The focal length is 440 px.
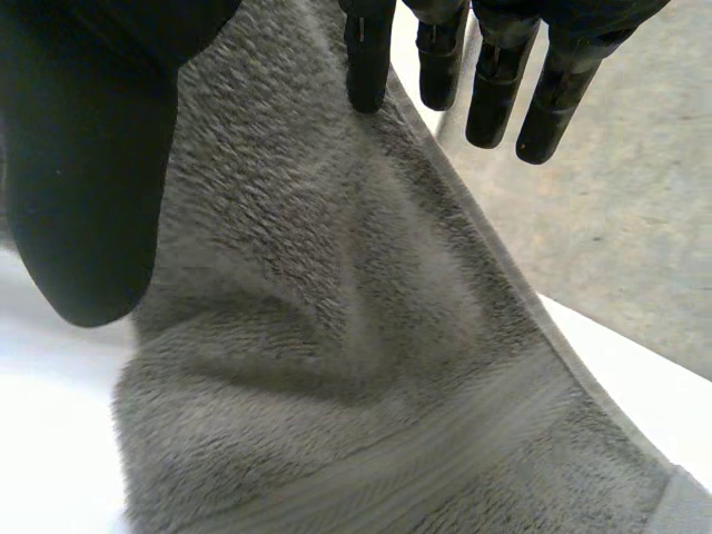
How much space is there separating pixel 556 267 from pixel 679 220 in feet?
0.51

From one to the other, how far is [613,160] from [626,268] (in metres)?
0.14

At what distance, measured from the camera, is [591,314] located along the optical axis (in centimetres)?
56.6

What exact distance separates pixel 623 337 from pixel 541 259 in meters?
0.15

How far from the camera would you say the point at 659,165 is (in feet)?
1.69

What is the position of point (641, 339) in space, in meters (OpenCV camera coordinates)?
(0.342, 0.090, 0.514)

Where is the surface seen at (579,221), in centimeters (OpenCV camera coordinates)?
(30.9, -5.6, 59.3)

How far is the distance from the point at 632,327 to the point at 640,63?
0.33 metres

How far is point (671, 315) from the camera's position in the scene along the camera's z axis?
49.3 centimetres

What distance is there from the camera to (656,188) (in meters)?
0.52

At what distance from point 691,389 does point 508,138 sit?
1.434ft

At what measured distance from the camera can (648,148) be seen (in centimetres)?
52.7

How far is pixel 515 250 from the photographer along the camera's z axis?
0.68 meters

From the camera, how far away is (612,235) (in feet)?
1.82

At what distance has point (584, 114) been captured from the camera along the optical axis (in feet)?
1.97

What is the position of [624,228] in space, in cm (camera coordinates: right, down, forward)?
(34.0, -4.3, 54.3)

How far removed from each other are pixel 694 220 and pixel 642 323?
0.421 feet

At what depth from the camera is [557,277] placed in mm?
611
